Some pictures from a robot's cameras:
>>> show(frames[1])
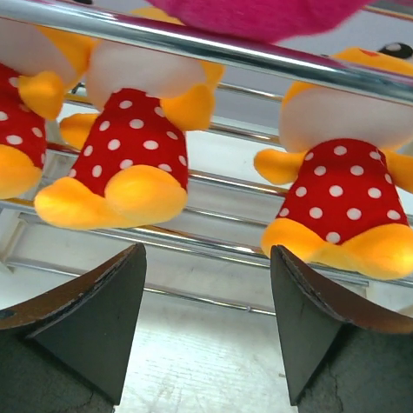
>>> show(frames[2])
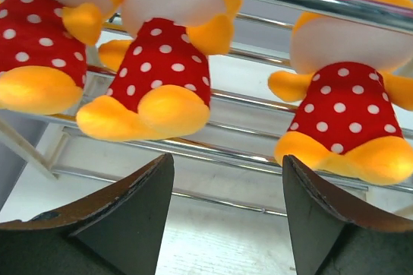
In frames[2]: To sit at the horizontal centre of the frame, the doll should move right.
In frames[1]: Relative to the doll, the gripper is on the right.
